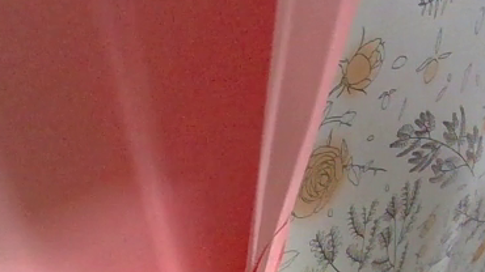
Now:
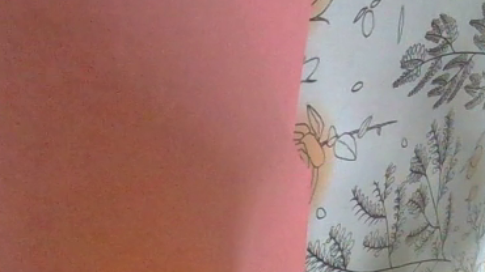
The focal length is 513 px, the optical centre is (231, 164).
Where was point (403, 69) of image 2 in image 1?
[397, 138]
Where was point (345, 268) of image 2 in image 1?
[331, 262]
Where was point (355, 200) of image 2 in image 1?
[350, 214]
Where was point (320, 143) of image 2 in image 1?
[342, 165]
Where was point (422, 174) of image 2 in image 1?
[392, 217]
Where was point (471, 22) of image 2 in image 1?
[443, 122]
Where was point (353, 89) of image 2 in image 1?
[367, 139]
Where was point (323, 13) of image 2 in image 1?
[365, 88]
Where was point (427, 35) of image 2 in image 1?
[416, 121]
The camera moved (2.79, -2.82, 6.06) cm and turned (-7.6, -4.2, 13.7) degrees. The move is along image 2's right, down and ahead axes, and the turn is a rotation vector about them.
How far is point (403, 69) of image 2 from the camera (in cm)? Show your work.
In image 1: (397, 138)
Lens distortion: small
With the camera's turn undone = (397, 138) rotated by (7.6, 4.2, -13.7) degrees = (423, 22)
Shift in y = 22 - 69 = -47 px
Pixels from centre = 22 - 164 = -142 px
Depth = (focal length · move down - pixels from centre · move ahead) / shift = (513 · (-2.82) - (-142) · 6.06) / (-47) = (-1446.66 - (-860.52)) / (-47) = -586.14 / (-47) = 12.5 cm
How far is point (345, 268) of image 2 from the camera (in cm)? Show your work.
In image 1: (331, 262)
Lens distortion: small
With the camera's turn undone = (331, 262) rotated by (7.6, 4.2, -13.7) degrees = (381, 164)
Shift in y = 164 - 268 = -104 px
Pixels from centre = 164 - 164 = 0 px
Depth = (focal length · move down - pixels from centre · move ahead) / shift = (513 · (-2.82) - 0 · 6.06) / (-104) = (-1446.66 - 0) / (-104) = -1446.66 / (-104) = 13.9 cm
